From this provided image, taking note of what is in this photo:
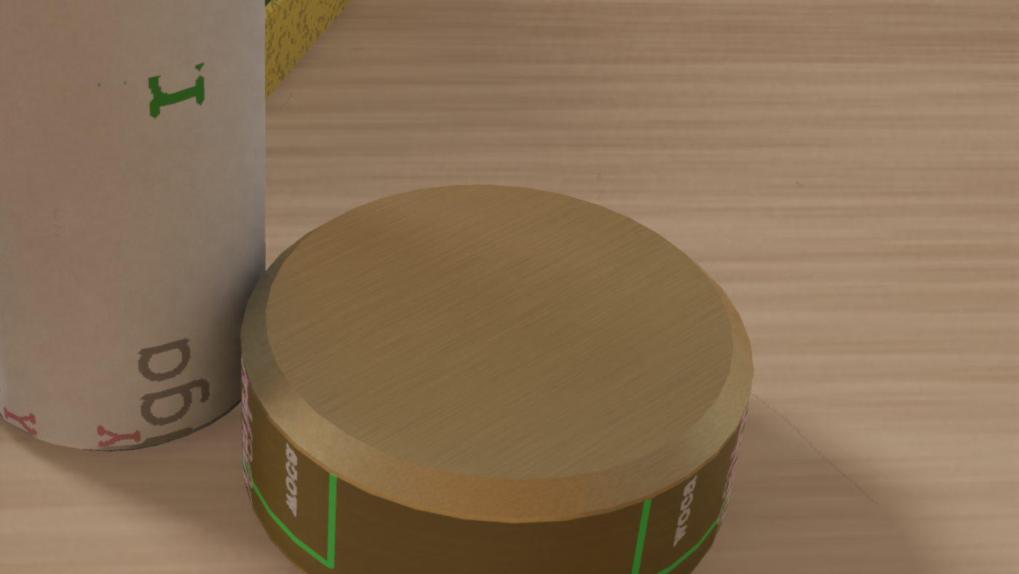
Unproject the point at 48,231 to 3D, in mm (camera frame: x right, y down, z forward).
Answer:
(-72, -9, 282)

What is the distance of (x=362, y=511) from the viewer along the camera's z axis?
0.894 feet

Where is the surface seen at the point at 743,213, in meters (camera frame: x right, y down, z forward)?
(0.050, -0.016, 0.389)

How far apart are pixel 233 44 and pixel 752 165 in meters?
0.160

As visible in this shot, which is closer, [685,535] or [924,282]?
[685,535]

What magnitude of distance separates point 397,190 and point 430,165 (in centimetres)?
1.2

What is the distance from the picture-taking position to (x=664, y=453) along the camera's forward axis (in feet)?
0.904

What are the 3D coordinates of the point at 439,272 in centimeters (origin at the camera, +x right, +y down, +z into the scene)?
(-1.2, -0.3, 30.6)

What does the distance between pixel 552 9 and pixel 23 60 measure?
211mm

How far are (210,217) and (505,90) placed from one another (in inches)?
5.64

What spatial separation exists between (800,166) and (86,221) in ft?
0.598

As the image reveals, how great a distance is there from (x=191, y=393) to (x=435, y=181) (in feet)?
0.322

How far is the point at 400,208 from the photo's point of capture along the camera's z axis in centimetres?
32.0

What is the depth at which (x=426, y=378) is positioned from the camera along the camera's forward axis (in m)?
0.284

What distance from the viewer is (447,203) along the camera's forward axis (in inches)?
12.68

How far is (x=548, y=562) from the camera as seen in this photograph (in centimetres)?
27.3

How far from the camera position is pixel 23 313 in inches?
11.57

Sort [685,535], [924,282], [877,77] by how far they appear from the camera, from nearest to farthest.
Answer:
[685,535]
[924,282]
[877,77]

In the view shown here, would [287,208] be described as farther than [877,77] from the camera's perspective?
No

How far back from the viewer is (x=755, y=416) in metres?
0.337

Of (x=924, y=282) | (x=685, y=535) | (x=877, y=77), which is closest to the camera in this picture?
(x=685, y=535)

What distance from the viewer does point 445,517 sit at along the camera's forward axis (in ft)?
0.877
